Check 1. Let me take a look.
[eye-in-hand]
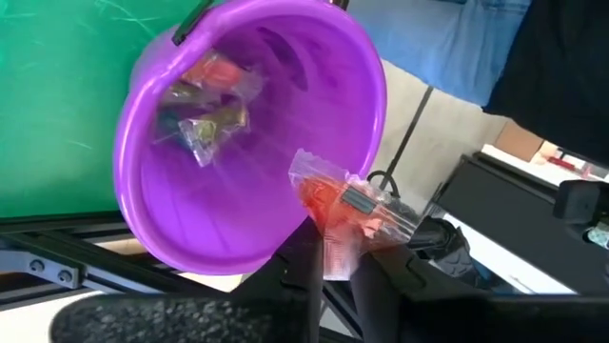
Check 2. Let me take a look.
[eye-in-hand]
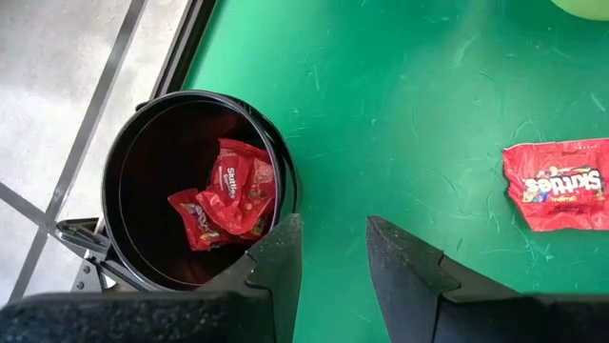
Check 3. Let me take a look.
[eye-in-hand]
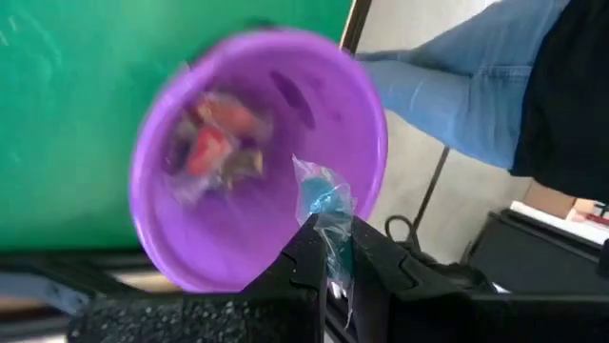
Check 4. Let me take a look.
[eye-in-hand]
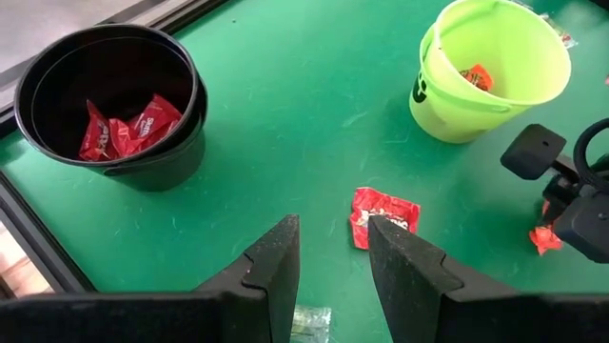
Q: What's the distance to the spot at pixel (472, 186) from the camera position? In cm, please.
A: roughly 38.6 centimetres
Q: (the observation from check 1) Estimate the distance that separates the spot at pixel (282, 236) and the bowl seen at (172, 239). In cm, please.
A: roughly 8.2 centimetres
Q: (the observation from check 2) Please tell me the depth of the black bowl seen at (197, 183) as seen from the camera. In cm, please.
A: roughly 32.6 centimetres
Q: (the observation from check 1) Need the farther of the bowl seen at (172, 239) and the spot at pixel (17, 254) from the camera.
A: the spot at pixel (17, 254)
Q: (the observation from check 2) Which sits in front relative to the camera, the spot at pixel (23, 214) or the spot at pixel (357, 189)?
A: the spot at pixel (357, 189)
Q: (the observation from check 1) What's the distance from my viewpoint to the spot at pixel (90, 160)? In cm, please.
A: roughly 23.8 centimetres
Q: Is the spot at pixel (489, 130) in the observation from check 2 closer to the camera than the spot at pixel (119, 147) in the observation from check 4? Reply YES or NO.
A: YES
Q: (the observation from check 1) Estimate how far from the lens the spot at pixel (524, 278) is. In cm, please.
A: roughly 242.9 centimetres
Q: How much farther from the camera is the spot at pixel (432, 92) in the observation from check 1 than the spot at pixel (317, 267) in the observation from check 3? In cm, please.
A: 191.0 centimetres
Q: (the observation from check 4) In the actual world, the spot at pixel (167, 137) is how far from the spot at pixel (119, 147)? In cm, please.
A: roughly 11.0 centimetres
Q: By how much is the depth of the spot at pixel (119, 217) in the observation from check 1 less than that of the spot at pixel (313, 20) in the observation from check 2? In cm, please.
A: 5.5 centimetres
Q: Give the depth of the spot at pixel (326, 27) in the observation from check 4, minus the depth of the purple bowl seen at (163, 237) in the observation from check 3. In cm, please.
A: 30.1 centimetres
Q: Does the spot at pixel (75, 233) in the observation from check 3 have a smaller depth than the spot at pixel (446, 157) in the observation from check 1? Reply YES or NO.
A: YES
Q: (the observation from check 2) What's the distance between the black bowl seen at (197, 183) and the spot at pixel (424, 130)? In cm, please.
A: roughly 23.5 centimetres
